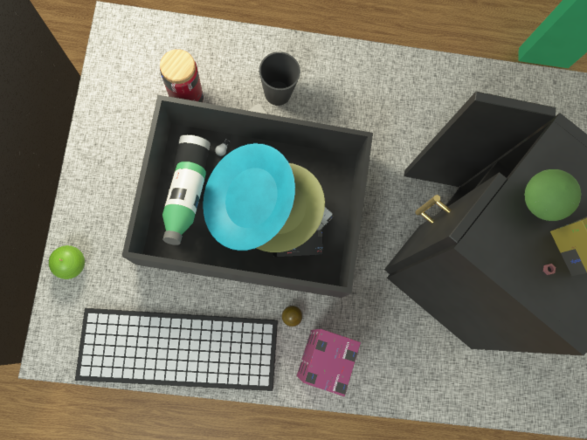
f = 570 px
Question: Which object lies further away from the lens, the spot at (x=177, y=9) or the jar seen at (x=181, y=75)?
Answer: the spot at (x=177, y=9)

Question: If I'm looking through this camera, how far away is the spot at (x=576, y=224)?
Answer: approx. 69.4 centimetres

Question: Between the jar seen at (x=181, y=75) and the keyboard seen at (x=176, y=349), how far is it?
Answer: approx. 49.8 centimetres

